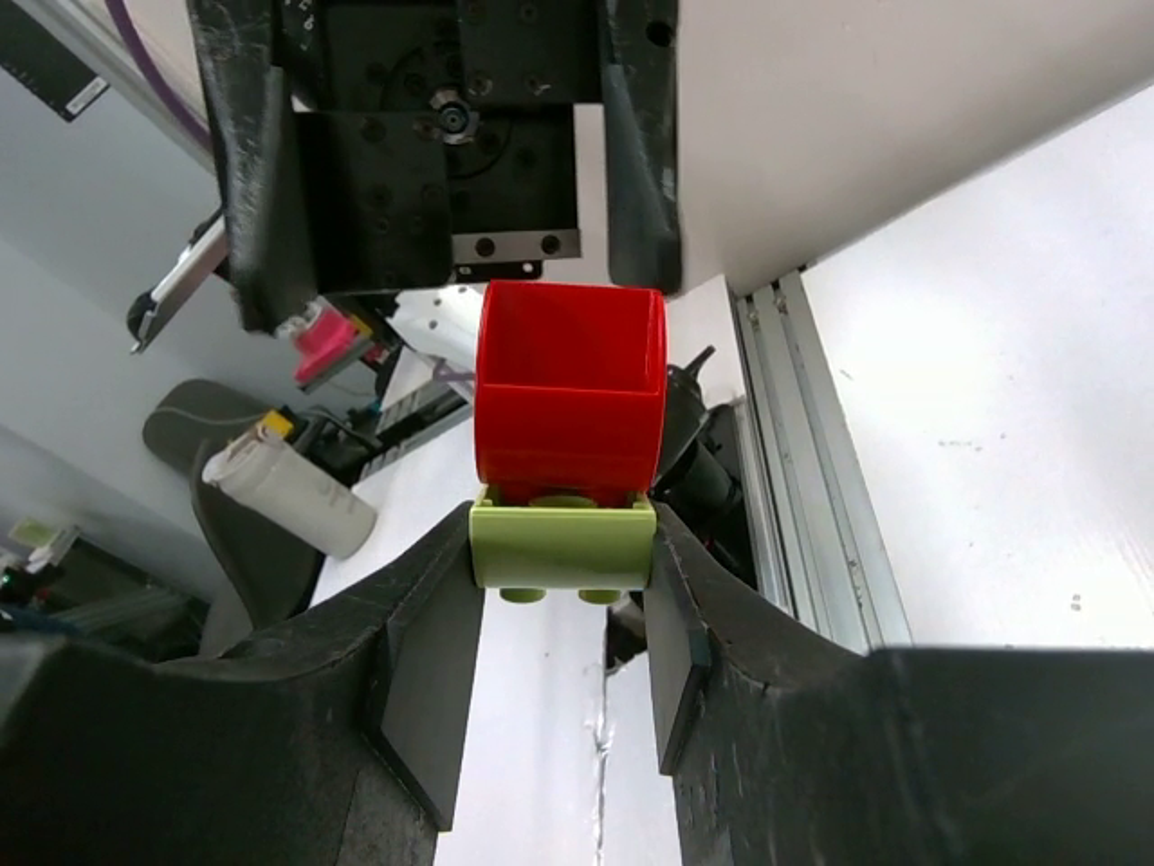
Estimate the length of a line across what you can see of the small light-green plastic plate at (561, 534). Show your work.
Actual size ≈ 1.6 cm
Edges: (561, 588), (562, 505)
Size in pixels = √((562 − 561)² + (588 − 505)²) = 83 px
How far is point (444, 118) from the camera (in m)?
0.197
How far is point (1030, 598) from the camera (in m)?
0.372
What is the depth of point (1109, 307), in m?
0.447
